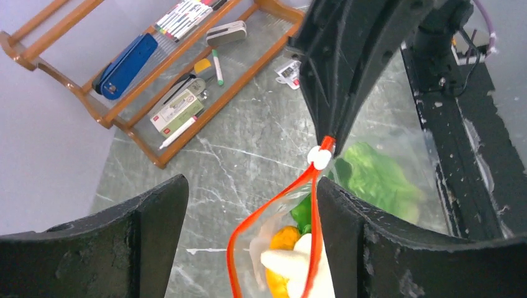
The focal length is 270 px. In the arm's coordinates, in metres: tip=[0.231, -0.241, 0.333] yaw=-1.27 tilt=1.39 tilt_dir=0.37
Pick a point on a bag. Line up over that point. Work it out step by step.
Bag: pixel (396, 169)
Going straight down, the gripper lands at: (328, 254)
Offset right in the image ≈ 0.124 m
Offset up in the image ≈ 0.131 m
Image right, in the arm's axes = (cos(yaw), sin(yaw)) = (cos(-1.27), sin(-1.27)) = (0.296, -0.955)
Image up, in the arm's axes = (-sin(yaw), cos(yaw)) = (0.955, 0.296)
Move = offset right × image right + offset up × image up = 0.124 × (0.296, -0.955) + 0.131 × (0.955, 0.296) = (0.162, -0.080) m
Goal = tip + move = (0.231, -0.241) + (0.162, -0.080) = (0.393, -0.321) m
Length of the move = √(0.162² + (-0.080)²) = 0.181 m
Lined up already (within 0.02 m)? 0.181 ≥ 0.02, so no
